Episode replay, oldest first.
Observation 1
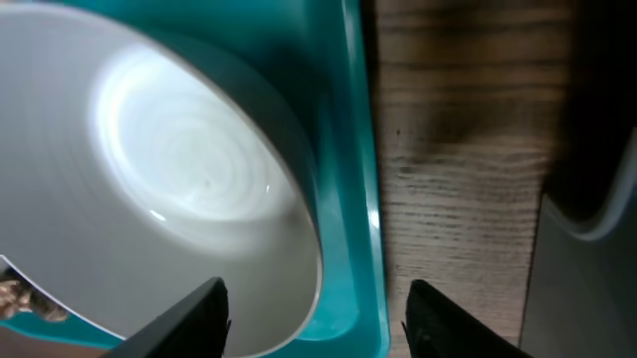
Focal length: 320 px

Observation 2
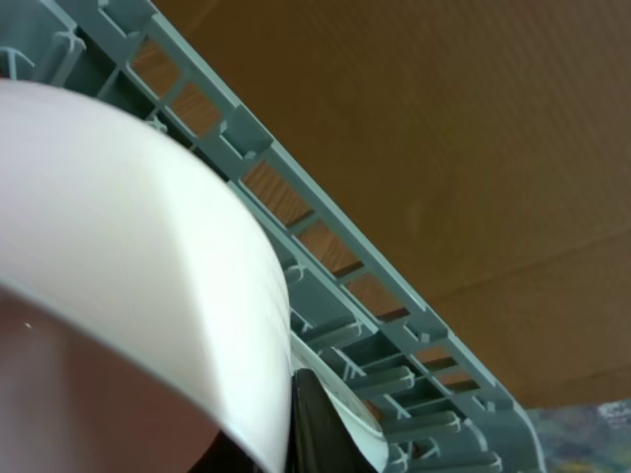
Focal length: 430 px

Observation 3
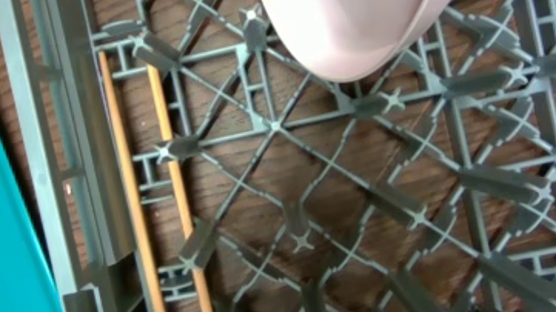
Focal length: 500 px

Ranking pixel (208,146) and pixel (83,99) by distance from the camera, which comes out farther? Pixel (208,146) is the farther one.
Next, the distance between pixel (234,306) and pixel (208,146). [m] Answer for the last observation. About 0.100m apart.
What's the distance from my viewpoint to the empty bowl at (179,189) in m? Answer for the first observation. 0.137m from the camera.
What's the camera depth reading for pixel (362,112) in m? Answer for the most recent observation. I'd estimate 0.297m.
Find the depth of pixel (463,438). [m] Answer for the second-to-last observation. Estimated at 0.363m.
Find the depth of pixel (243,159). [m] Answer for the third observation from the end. Its depth is about 0.122m.
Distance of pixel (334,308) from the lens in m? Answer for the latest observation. Depth: 0.319m.
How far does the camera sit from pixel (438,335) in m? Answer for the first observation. It's 0.072m away.
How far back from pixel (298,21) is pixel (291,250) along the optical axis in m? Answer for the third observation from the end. Pixel (291,250) sits 0.026m further back.
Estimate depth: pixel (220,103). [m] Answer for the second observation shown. The depth is 0.224m.
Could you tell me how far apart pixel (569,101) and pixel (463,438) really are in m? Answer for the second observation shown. Just about 0.281m.
